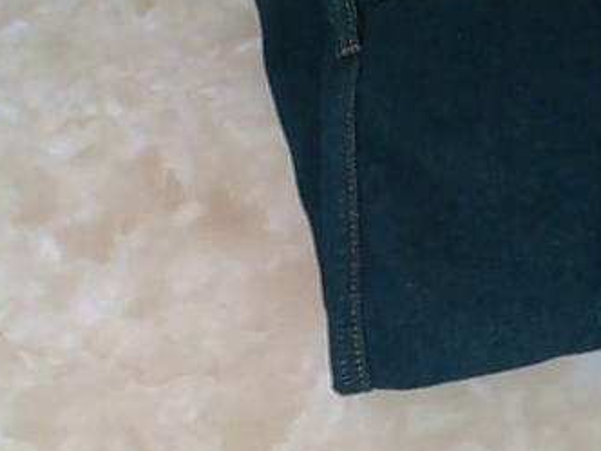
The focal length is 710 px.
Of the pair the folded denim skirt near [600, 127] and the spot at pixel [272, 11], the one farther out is the spot at pixel [272, 11].
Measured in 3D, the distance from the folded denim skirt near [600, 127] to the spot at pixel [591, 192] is 2.6 centimetres.
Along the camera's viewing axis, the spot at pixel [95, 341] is 35.7 centimetres out.
